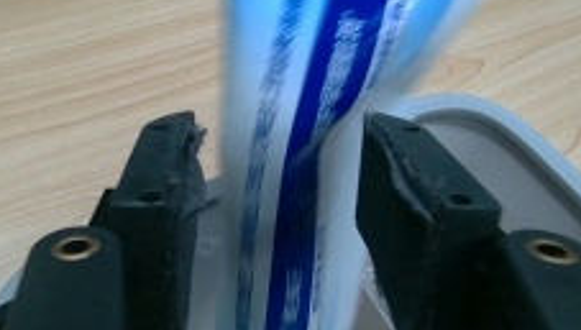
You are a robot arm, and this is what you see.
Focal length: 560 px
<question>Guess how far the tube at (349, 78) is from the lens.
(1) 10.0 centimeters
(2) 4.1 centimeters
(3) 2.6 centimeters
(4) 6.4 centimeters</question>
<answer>1</answer>
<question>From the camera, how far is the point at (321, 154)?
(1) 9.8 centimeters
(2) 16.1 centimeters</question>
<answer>1</answer>
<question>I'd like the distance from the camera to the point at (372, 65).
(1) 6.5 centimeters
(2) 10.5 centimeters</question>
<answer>2</answer>
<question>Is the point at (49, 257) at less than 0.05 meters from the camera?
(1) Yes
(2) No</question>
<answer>2</answer>
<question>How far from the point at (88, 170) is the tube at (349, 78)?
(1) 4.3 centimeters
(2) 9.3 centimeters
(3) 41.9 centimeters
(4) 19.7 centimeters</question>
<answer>4</answer>
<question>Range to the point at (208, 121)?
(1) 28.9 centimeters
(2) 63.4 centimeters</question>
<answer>1</answer>
